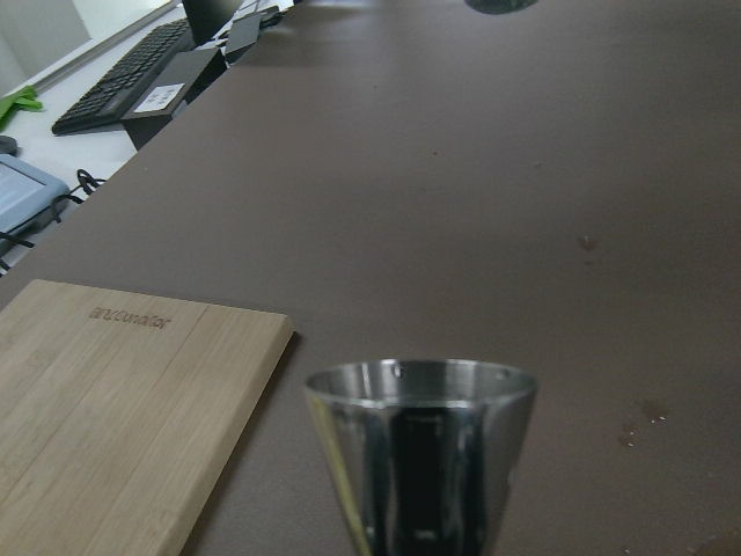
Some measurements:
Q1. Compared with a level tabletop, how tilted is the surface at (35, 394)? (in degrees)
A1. 1

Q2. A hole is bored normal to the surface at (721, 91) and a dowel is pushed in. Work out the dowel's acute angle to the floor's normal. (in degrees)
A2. 0

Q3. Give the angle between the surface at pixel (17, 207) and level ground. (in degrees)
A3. 2

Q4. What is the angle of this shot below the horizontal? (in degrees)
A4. 44

